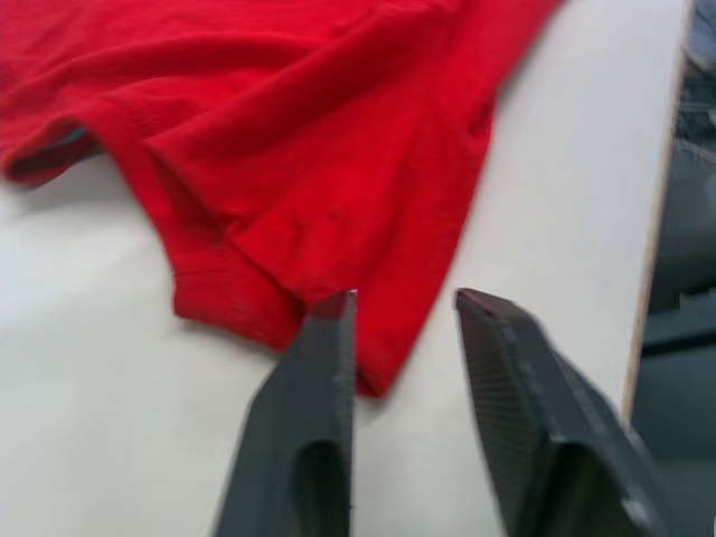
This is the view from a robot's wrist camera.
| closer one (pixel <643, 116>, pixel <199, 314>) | pixel <199, 314> |
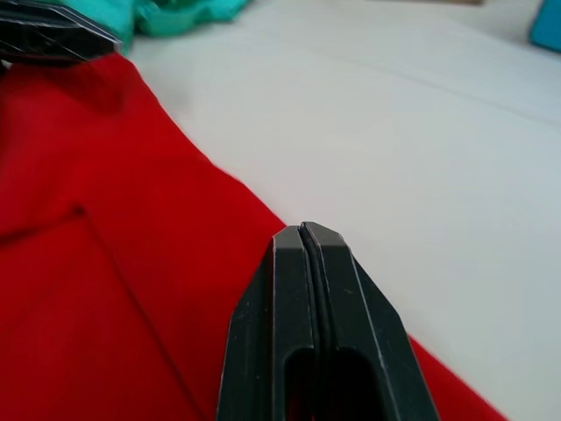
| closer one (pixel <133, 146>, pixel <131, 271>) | pixel <131, 271> |
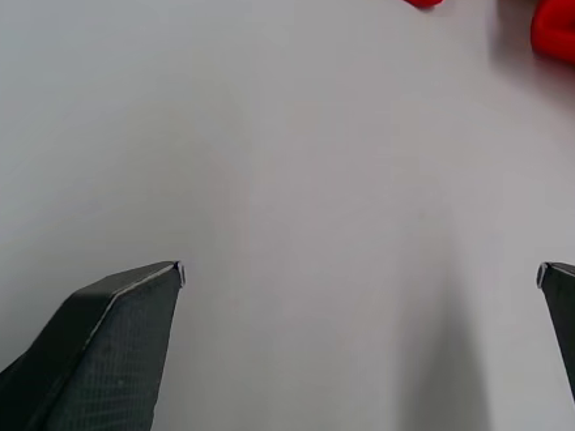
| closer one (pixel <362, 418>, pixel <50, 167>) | pixel <362, 418> |
